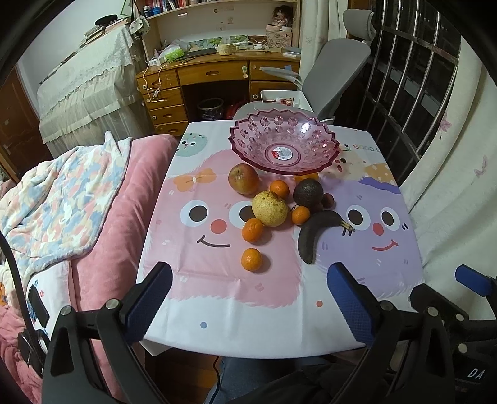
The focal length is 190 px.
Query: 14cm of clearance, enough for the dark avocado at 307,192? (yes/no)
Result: yes
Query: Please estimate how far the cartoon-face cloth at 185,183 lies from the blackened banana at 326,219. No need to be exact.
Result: 35cm
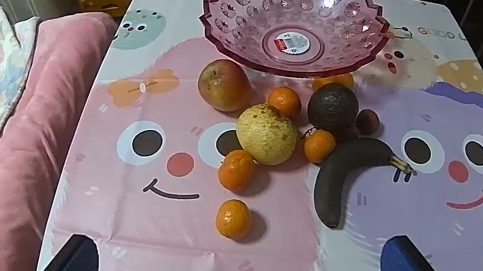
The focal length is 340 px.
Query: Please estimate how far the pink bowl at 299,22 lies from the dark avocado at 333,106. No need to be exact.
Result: 25cm
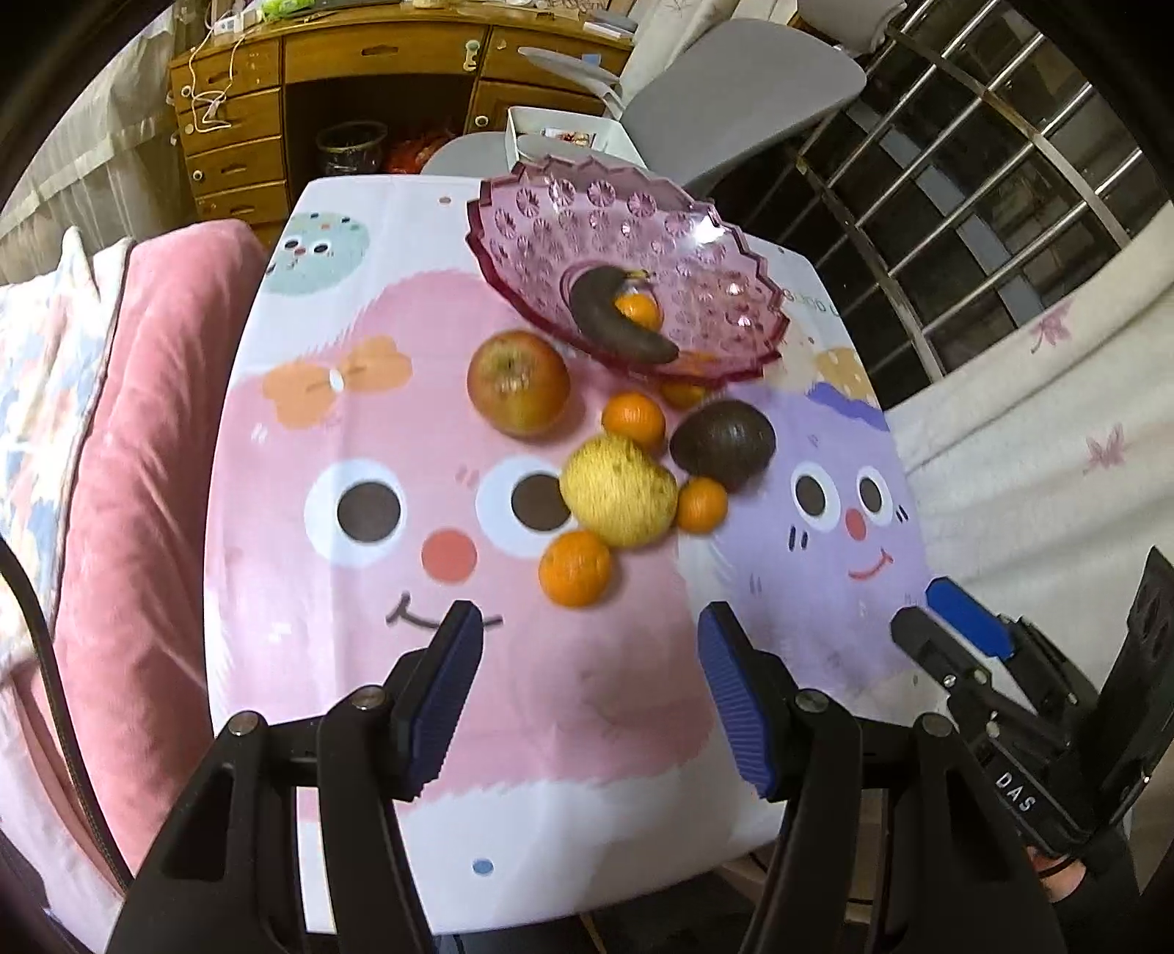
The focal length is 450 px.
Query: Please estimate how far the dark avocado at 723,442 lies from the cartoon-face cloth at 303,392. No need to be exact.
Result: 29cm
